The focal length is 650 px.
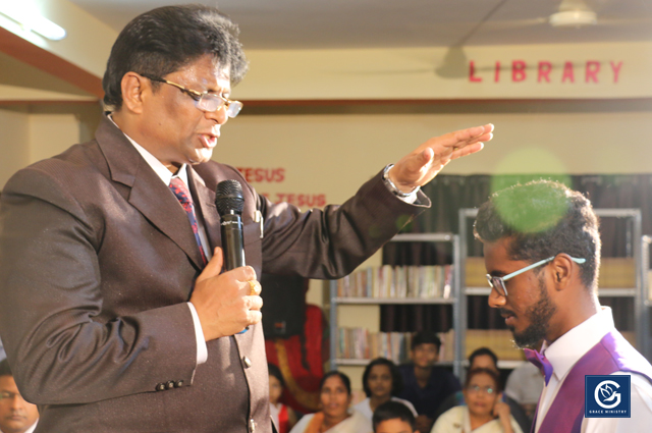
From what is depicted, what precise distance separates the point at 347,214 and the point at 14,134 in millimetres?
5520

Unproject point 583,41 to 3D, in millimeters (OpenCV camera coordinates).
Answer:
(1938, -1320, 4922)

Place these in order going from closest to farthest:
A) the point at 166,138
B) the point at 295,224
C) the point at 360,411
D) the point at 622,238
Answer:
the point at 166,138 < the point at 295,224 < the point at 360,411 < the point at 622,238

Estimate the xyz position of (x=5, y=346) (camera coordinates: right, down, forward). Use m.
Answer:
(-0.55, 0.22, 1.11)

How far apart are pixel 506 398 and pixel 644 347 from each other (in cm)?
167

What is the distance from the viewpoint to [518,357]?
5.32 meters

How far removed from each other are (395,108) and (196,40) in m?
5.00

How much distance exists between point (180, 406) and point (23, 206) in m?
0.45

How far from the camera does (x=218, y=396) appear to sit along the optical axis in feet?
4.01

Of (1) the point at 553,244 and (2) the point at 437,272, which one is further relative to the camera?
(2) the point at 437,272

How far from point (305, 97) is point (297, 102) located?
165 millimetres

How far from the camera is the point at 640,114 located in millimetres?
5914

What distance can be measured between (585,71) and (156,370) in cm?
470

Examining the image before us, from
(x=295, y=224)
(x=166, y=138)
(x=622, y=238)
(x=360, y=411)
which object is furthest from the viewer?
(x=622, y=238)

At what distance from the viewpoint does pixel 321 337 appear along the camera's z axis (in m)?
5.93

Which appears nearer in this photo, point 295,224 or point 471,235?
point 295,224

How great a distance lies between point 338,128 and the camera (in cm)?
623

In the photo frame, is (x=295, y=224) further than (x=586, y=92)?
No

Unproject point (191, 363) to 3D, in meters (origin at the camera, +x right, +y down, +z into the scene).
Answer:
(-0.23, 0.25, 1.11)

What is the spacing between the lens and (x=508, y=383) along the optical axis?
507 cm

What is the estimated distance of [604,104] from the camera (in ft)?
19.0

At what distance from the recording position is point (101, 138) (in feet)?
4.22

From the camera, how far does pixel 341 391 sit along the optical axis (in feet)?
14.5
